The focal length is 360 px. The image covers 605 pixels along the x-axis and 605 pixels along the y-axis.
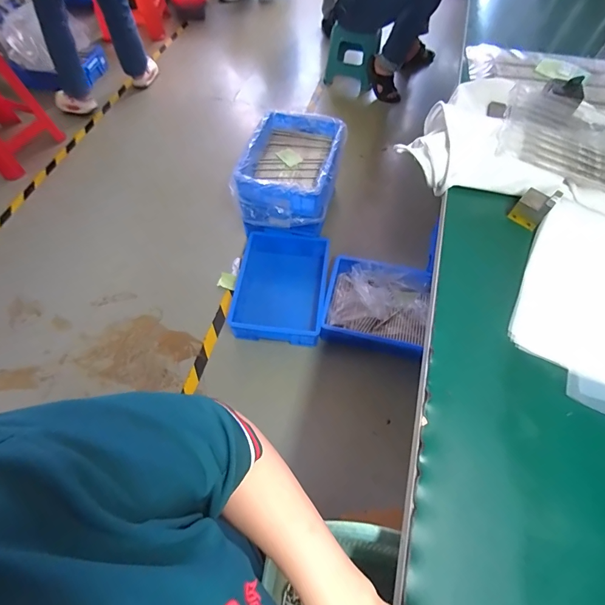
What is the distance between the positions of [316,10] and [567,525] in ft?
8.673

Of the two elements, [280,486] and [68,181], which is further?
[68,181]

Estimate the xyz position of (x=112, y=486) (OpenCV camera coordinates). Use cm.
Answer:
(-9.3, 9.0, 17.8)

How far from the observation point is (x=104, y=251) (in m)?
1.382

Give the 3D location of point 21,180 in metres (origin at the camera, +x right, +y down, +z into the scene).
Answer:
(-1.191, -0.516, 1.536)

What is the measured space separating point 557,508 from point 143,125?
1.986m

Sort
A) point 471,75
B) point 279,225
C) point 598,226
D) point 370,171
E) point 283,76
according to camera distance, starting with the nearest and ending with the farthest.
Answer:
point 598,226 < point 471,75 < point 279,225 < point 370,171 < point 283,76

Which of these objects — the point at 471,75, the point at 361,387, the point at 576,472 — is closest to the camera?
the point at 576,472

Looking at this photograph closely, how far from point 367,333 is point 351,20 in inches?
55.57

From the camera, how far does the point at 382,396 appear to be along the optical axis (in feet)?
3.780

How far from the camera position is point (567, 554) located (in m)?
0.355

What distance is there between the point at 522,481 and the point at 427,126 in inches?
22.48

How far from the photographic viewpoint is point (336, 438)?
3.752 feet

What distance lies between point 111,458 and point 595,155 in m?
0.730

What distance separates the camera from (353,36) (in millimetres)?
1697

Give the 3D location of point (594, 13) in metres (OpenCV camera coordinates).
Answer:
(0.889, -0.878, 1.101)

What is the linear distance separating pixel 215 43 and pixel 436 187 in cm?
210.3

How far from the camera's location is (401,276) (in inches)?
48.56

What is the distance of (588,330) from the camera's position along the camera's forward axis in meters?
0.476

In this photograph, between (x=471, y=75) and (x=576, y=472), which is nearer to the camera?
(x=576, y=472)

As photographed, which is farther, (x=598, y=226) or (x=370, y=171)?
(x=370, y=171)

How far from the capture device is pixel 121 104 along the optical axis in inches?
70.18

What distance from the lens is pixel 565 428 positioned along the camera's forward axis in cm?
40.5
